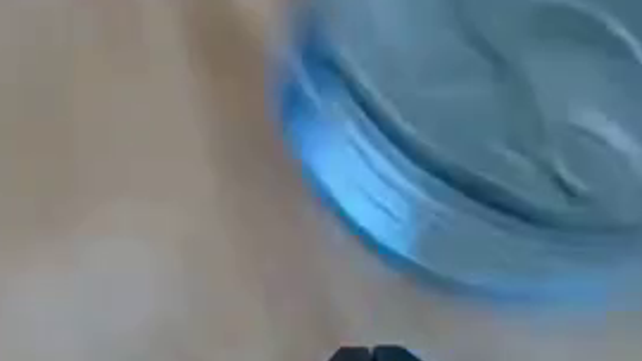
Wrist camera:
Are the camera and pixel <246, 286> separated by more than 20 centimeters?
Nope

At what distance from the camera does pixel <234, 326> appear?
Approximately 11.7 centimeters

Looking at this photo, what's the depth of pixel <229, 219>?
Approximately 12.6 centimeters

Give me the depth of pixel <410, 129>.
Approximately 12.3 centimeters

Estimate how far pixel <246, 286> lies from pixel <229, 219> in the physical scene.
Approximately 1.2 centimeters

